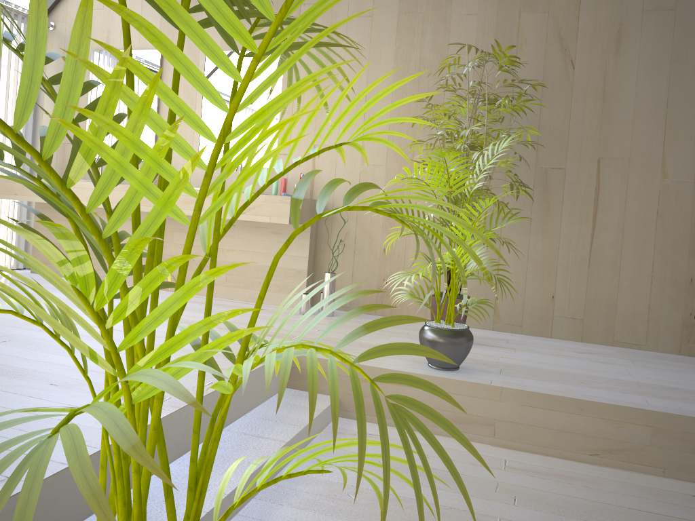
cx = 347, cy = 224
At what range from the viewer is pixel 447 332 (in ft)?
9.06

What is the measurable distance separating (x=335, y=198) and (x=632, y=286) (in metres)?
2.01

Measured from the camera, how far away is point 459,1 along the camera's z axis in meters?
4.02

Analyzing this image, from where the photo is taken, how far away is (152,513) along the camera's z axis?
66.0 inches

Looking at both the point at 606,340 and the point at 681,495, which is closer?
the point at 681,495

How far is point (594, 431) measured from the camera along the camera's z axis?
2.51 meters

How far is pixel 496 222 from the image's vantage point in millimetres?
2938

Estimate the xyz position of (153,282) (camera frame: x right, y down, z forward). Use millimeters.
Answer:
(-167, 50, 517)

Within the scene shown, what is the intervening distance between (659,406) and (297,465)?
2249 mm

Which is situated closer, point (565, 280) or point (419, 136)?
point (565, 280)

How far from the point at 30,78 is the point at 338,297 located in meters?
3.82

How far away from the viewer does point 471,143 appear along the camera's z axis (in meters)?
3.35

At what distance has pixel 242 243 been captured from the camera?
4.35 metres

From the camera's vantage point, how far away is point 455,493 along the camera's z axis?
84.6 inches

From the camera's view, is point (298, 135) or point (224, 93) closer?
point (298, 135)

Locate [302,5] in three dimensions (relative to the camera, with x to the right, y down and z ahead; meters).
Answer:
(-0.33, -1.59, 4.36)

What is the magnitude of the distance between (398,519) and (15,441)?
5.54 ft

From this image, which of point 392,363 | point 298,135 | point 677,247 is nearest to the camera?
point 298,135

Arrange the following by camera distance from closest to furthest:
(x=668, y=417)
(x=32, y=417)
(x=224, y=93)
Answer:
(x=32, y=417), (x=668, y=417), (x=224, y=93)

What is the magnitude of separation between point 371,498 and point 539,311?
7.14 feet

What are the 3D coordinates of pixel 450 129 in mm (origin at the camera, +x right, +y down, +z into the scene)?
(623, -574, 3643)

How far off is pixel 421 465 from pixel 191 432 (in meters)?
0.91

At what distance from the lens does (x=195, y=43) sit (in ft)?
1.68
